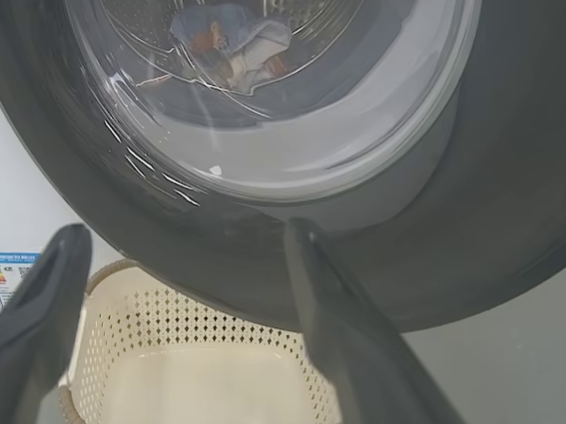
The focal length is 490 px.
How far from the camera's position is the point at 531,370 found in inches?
26.51

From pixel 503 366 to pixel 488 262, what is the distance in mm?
441

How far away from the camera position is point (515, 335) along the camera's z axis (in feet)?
2.341

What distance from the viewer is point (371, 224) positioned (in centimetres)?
33.1

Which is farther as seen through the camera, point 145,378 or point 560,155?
point 145,378

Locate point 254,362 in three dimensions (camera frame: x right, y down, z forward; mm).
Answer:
(-38, 183, 623)

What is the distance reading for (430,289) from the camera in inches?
12.29

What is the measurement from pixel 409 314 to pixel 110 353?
0.375 meters

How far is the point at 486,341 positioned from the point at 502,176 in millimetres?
490

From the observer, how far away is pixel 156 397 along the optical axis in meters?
0.569

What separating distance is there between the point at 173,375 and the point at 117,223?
0.261m

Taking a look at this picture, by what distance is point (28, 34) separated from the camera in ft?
1.187

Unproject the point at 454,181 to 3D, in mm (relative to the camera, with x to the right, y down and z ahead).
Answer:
(94, -18, 288)

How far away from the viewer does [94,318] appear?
20.11 inches

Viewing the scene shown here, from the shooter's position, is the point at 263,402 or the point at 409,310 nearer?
the point at 409,310

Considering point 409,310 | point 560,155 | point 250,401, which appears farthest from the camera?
point 250,401

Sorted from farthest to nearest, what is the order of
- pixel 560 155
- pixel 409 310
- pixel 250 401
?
pixel 250 401, pixel 409 310, pixel 560 155

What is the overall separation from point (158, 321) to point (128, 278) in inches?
3.02

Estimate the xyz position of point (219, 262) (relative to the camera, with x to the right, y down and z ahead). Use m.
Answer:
(-0.051, 0.041, 0.393)

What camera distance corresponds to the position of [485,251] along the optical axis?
0.951 feet

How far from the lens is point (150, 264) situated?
0.410m

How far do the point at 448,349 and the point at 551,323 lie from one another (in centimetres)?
16.9

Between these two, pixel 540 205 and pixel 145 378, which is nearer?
pixel 540 205
